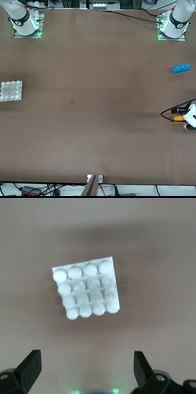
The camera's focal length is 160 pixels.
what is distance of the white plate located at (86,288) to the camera 35 cm
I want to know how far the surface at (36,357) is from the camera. 14 cm
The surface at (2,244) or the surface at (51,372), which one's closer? The surface at (2,244)
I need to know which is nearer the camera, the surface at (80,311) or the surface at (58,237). The surface at (58,237)
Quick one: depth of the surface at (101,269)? 32 cm
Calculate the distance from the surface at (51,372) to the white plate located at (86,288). 32 cm
